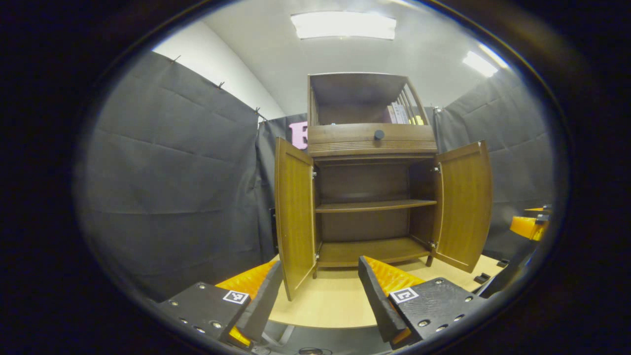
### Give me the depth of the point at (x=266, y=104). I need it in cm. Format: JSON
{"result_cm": 277.5}

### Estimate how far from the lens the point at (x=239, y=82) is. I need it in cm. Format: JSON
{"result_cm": 188.5}

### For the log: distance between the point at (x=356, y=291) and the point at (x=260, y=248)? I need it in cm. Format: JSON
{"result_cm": 109.4}

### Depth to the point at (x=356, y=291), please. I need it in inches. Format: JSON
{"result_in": 20.3}

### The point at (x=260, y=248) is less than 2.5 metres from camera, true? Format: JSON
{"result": true}

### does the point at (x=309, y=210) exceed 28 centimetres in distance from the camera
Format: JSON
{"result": true}

